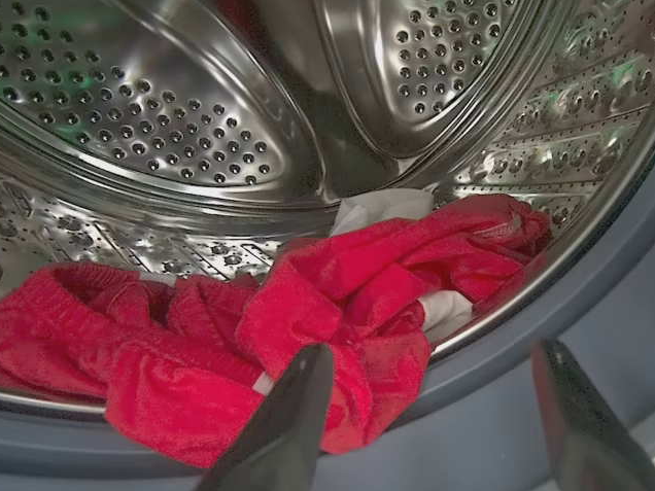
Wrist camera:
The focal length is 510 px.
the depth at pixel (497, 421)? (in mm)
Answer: Approx. 172 mm
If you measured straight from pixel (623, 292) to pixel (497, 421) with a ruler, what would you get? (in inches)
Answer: Approx. 2.6 in
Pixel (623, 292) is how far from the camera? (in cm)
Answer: Approx. 16.5 cm
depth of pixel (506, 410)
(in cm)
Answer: Approx. 17.3 cm
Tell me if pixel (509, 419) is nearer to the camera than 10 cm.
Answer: Nope
